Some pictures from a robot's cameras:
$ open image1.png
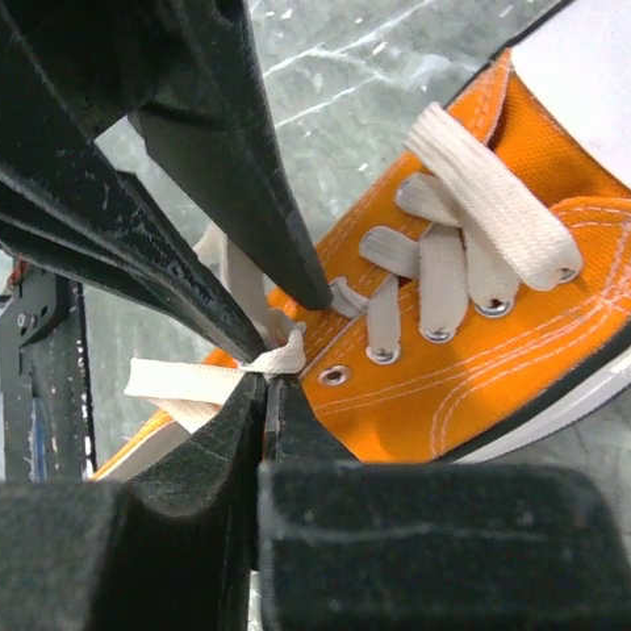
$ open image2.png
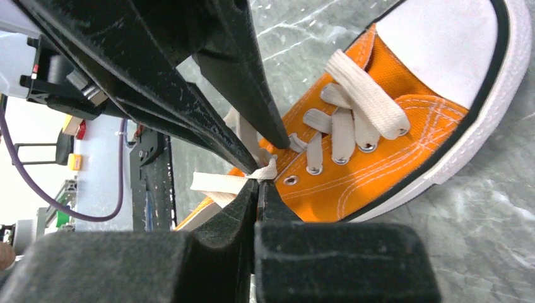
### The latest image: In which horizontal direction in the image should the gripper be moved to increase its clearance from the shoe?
left

